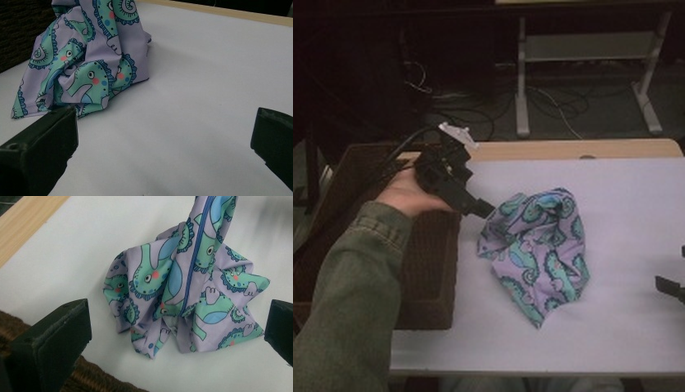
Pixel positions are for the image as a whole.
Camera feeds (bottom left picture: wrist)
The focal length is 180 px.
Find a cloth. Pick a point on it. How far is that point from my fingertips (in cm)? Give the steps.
Where the fingertips would meet: at (177, 305), depth ~ 11.4 cm
Cloth: at (185, 286), depth ~ 17.9 cm
Ahead = object depth - fingertip depth = 17.9 - 11.4 = 6.5 cm
Right of the fingertips ~ 1.4 cm
Down from the fingertips ~ -1.5 cm
Straight-line distance = sqrt(ahead**2 + right**2 + down**2) = sqrt(6.5**2 + 1.4**2 + (-1.5)**2) = 6.8 cm
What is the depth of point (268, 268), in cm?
34.3
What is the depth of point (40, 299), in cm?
28.7
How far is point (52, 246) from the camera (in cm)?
32.1
